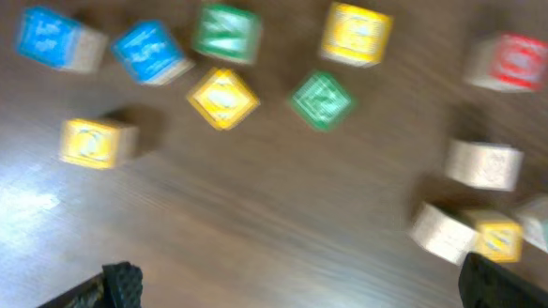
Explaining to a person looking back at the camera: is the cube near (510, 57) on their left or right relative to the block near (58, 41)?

left

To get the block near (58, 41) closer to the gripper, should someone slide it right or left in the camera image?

right

